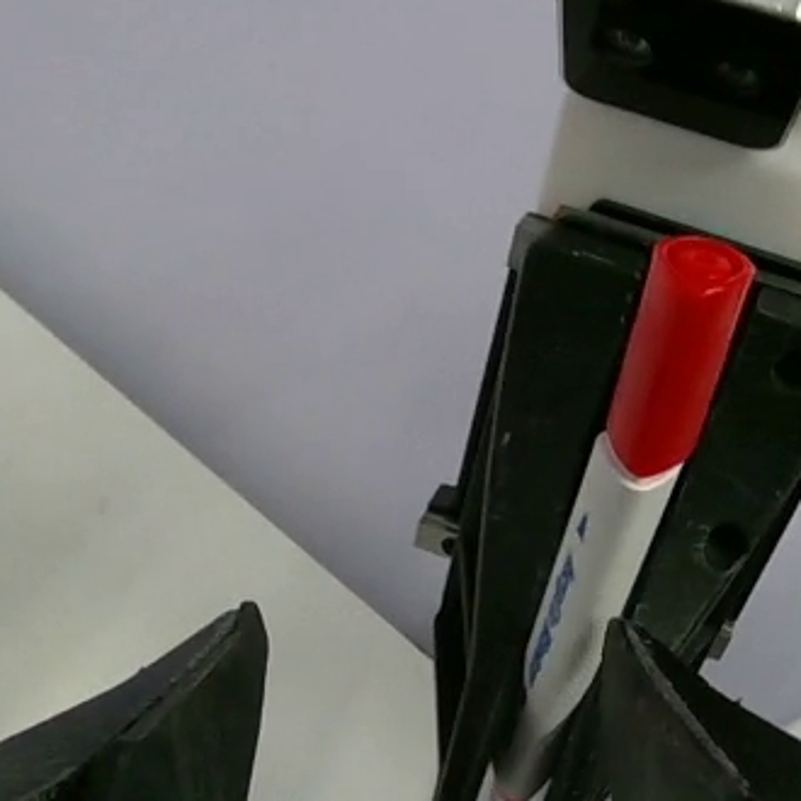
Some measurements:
Q1. Left/right offset of the red cap with respect to the end effector (mm)? Reply in plain English.
A1. That's 33 mm to the right.

Q2. how far do the fingers have to go forward to get to the red cap
Use mm. Reply in plain English.
A2. That'd be 12 mm.

